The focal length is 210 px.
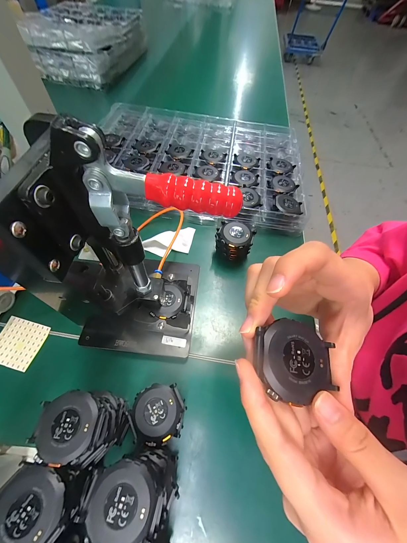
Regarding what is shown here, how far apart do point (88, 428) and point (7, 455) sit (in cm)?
12.8

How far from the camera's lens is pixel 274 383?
122 millimetres

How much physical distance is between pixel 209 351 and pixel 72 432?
0.526 feet

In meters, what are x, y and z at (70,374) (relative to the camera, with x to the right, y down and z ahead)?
(-0.163, 0.126, 0.261)

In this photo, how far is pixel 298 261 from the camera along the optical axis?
119 mm

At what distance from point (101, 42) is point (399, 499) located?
932mm

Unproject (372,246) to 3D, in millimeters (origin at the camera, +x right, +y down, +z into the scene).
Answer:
(244, -36, 307)

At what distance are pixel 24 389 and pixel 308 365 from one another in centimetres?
30.7

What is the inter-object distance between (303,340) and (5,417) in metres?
0.319

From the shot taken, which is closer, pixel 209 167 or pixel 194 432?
pixel 194 432

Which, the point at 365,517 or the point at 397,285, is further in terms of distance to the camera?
the point at 397,285

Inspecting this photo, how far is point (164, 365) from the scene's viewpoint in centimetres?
27.0

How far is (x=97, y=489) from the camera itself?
0.154 m

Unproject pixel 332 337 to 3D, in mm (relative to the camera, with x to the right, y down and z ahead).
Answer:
(93, 48, 155)

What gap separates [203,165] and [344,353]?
403mm

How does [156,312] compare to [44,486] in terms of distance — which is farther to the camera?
[156,312]

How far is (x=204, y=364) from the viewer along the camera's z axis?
0.273m

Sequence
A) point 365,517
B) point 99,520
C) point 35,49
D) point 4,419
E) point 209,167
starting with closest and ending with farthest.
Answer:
1. point 365,517
2. point 99,520
3. point 4,419
4. point 209,167
5. point 35,49

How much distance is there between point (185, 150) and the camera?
440 mm

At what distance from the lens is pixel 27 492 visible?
15.1 centimetres

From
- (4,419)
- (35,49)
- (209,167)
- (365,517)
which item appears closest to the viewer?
(365,517)

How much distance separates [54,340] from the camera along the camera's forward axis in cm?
27.7

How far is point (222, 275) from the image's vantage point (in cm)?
34.4
